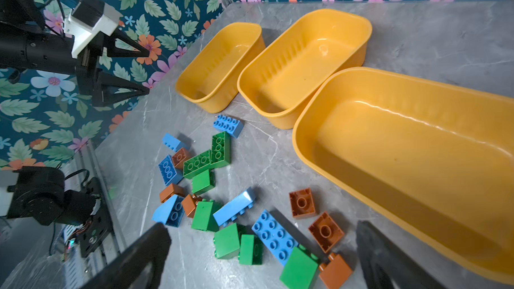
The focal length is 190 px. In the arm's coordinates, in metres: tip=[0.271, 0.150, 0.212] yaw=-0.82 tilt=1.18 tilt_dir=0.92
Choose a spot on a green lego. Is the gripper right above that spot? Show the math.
Green lego: pixel (300, 270)
Where the gripper would land: (315, 260)
Offset right in the image ≈ -0.019 m
Offset up in the image ≈ -0.007 m
Image right, in the arm's axes = (cos(yaw), sin(yaw)) = (cos(-0.82), sin(-0.82)) = (0.682, -0.731)
Image up, in the arm's axes = (-sin(yaw), cos(yaw)) = (0.731, 0.682)
Move = offset right * image right + offset up * image up = -0.019 * (0.682, -0.731) + (-0.007) * (0.731, 0.682) = (-0.018, 0.009) m
New position = tip + move = (0.271, 0.150) + (-0.018, 0.009) = (0.253, 0.159) m
Distance to move = sqrt((-0.018)^2 + 0.009^2) = 0.02012 m
Lined up (within 0.02 m)? 0.02012 >= 0.02, so no
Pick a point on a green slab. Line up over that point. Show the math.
Green slab: pixel (203, 223)
Where the gripper would land: (315, 260)
Offset right in the image ≈ -0.162 m
Offset up in the image ≈ 0.052 m
Image right, in the arm's axes = (cos(yaw), sin(yaw)) = (cos(-0.82), sin(-0.82)) = (0.682, -0.731)
Image up, in the arm's axes = (-sin(yaw), cos(yaw)) = (0.731, 0.682)
Move = offset right * image right + offset up * image up = -0.162 * (0.682, -0.731) + 0.052 * (0.731, 0.682) = (-0.072, 0.154) m
New position = tip + move = (0.271, 0.150) + (-0.072, 0.154) = (0.199, 0.304) m
Distance to move = sqrt((-0.072)^2 + 0.154^2) = 0.170 m
Lined up before the move (within 0.02 m)? 0.170 >= 0.02, so no
